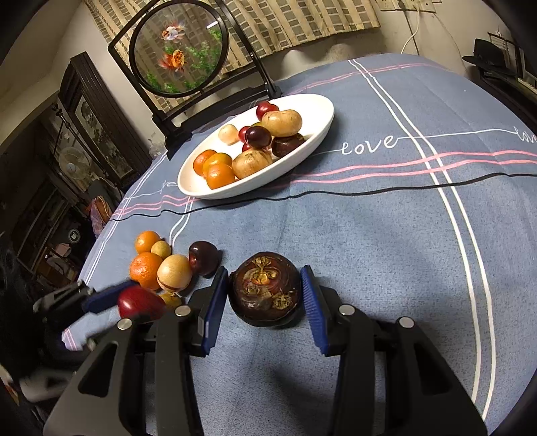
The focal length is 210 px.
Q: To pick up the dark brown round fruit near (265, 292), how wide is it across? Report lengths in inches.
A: I'd say 1.6 in.
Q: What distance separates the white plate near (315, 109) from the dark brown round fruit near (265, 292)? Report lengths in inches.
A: The distance is about 10.7 in.
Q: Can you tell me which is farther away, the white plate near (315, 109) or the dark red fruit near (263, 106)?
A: Looks like the dark red fruit.
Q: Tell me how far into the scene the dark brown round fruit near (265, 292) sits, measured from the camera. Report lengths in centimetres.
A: About 10.5 cm.
